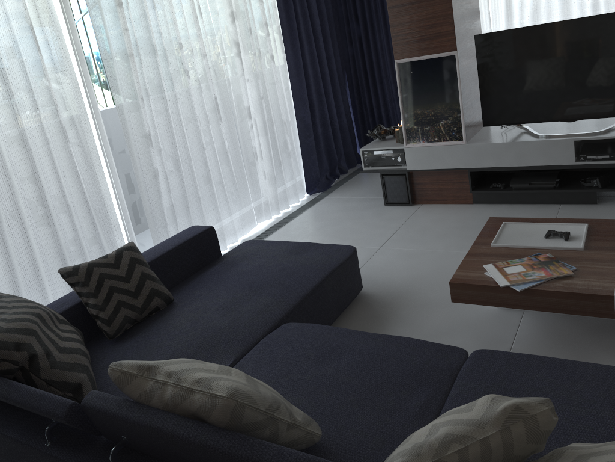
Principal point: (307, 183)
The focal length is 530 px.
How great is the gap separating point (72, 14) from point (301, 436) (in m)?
2.88

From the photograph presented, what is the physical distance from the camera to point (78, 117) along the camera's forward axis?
322 centimetres

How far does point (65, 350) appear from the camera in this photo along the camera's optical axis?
195cm

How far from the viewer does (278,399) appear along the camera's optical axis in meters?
1.44

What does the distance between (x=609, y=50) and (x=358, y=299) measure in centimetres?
239

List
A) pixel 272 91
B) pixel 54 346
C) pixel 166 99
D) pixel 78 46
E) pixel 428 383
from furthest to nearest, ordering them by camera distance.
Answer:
pixel 272 91 > pixel 166 99 > pixel 78 46 > pixel 54 346 > pixel 428 383

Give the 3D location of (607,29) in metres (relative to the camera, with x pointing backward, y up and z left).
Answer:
(-3.54, 1.02, -2.00)

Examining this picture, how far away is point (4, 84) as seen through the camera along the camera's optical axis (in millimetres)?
2801

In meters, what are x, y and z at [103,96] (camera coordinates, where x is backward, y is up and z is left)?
(-3.56, 0.58, 1.37)

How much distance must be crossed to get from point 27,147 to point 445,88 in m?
2.87

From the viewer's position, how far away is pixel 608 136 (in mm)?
3552

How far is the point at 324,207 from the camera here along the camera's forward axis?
484cm

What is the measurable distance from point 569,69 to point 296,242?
7.48ft

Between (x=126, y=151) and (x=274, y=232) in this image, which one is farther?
(x=274, y=232)

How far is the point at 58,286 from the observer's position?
310cm

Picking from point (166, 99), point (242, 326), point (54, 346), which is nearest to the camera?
point (54, 346)

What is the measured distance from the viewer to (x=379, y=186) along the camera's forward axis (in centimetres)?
519

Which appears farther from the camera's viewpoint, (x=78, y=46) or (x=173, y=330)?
(x=78, y=46)

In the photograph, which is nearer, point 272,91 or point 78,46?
point 78,46

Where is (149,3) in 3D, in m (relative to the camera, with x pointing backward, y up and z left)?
(-3.63, 1.23, 1.08)

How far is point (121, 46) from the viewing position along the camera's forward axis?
341 centimetres

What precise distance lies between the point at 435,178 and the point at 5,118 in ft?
10.0

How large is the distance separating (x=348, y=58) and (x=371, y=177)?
1399mm
